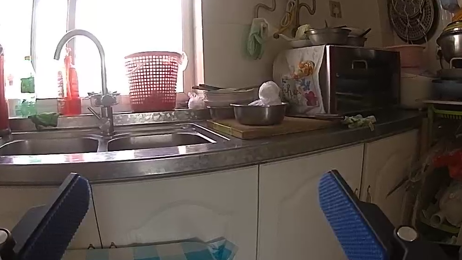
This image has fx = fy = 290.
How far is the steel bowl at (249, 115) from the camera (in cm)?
88.1
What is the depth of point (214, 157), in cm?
63.1
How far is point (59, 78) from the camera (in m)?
1.07
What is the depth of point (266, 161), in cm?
69.6
